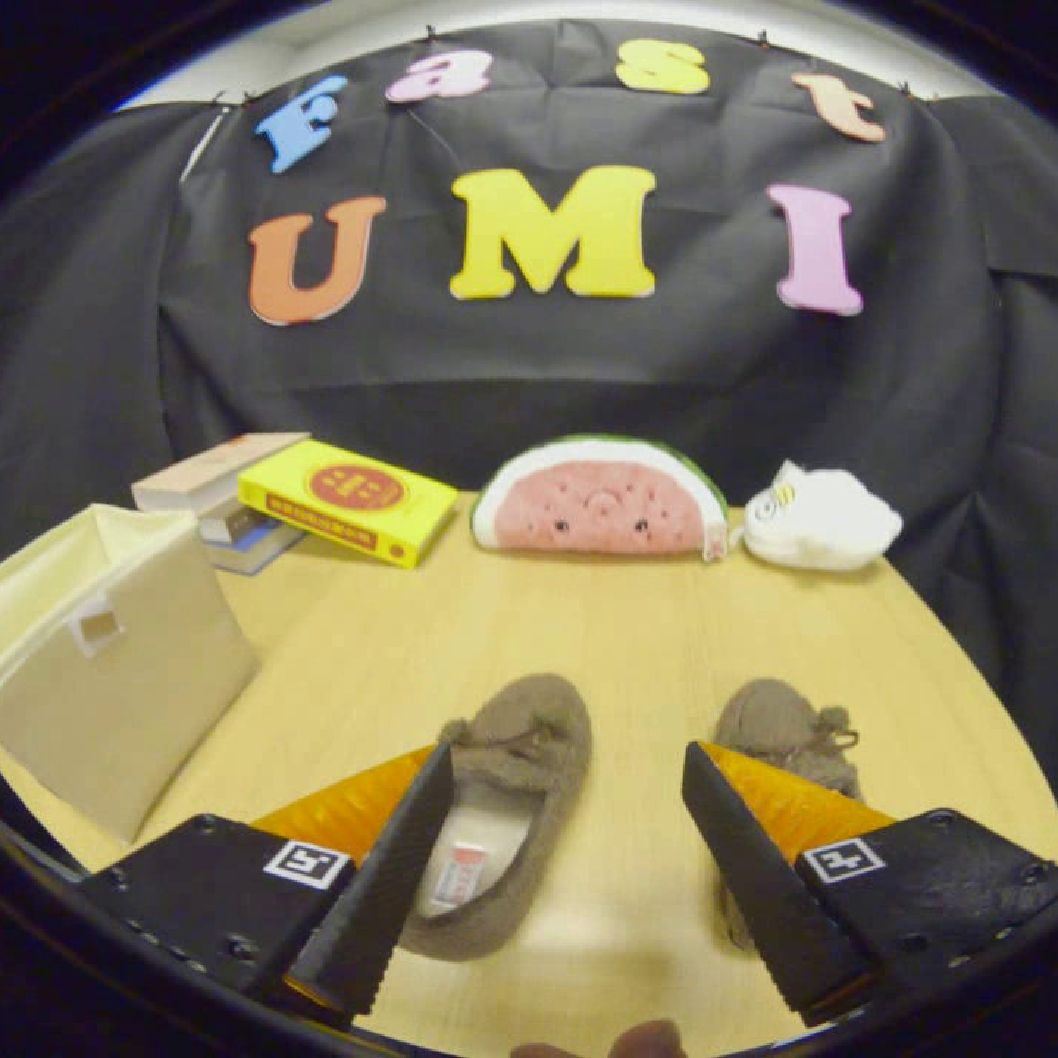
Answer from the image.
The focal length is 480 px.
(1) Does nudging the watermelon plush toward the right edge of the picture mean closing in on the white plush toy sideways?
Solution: Yes.
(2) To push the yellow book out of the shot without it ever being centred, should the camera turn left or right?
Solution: Right.
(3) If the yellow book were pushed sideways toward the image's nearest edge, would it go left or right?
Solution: Left.
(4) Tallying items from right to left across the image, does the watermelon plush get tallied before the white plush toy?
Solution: No.
